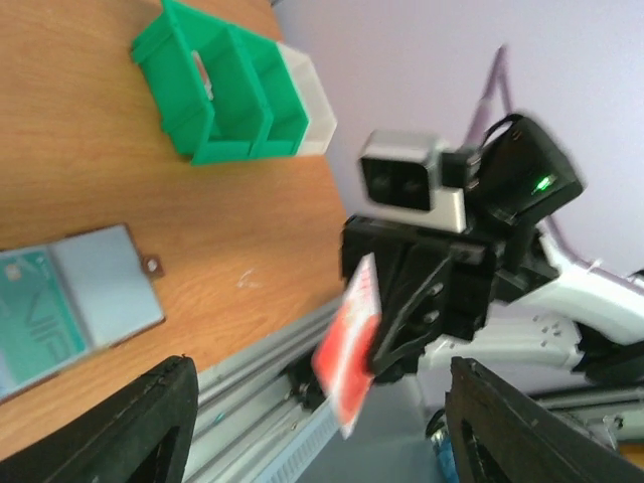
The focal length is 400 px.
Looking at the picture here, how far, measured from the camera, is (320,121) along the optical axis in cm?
73.9

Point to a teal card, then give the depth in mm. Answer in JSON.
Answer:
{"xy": [35, 322], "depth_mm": 284}

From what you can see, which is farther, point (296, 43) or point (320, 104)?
point (296, 43)

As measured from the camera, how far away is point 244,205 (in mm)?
554

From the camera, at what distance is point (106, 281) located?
0.332 m

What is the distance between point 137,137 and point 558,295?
1.507 ft

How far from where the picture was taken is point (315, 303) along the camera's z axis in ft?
2.057

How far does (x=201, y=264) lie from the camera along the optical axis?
45.4cm

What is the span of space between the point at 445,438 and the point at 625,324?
53.8cm

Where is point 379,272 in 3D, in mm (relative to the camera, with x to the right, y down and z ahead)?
(36, 20, 230)

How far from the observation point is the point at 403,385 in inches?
30.95

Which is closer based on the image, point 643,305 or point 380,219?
point 380,219

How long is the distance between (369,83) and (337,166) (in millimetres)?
185

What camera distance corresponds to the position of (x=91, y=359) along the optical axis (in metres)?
0.319

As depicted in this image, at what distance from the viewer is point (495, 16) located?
706 millimetres

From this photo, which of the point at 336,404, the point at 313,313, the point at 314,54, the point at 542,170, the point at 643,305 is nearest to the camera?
the point at 336,404

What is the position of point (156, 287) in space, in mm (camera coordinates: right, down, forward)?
(-162, 49, 392)

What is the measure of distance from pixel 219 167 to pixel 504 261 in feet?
1.241
